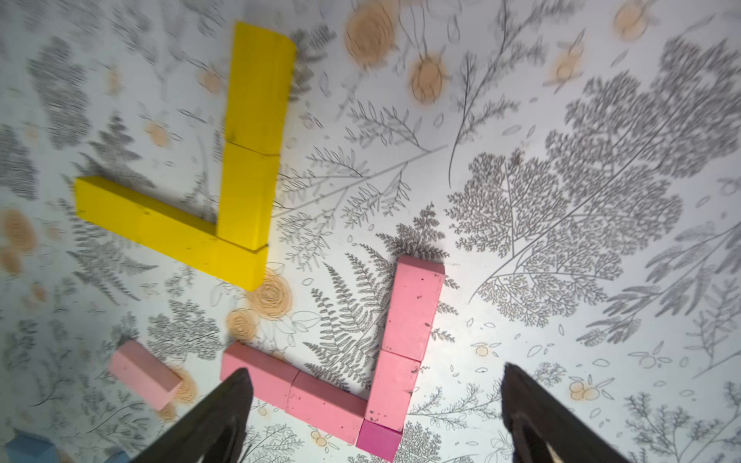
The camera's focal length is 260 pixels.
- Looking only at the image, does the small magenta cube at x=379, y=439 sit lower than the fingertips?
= yep
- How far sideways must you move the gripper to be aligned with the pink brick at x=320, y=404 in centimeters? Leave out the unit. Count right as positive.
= -4.3
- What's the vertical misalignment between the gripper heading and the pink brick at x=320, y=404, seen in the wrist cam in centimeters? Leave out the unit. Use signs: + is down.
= 11.5
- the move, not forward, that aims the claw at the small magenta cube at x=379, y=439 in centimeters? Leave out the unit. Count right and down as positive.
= 0.3, 13.6
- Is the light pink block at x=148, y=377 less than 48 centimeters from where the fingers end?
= yep
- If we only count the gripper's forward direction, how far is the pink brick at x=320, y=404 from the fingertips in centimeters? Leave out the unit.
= 6.4
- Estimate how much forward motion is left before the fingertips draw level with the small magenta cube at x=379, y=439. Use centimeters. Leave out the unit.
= 5.1
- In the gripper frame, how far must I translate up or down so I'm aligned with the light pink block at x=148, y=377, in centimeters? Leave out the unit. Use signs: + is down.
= 13.4
